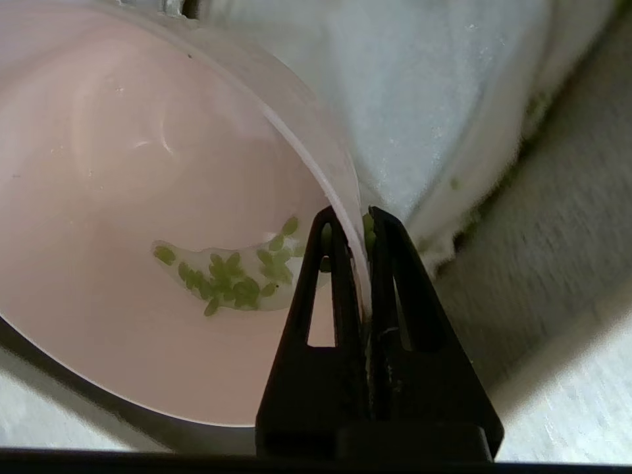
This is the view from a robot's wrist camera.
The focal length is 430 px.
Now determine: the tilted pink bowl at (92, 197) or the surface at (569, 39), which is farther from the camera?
The surface at (569, 39)
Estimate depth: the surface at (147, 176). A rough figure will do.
About 0.18 metres
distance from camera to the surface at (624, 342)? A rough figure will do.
About 0.15 metres
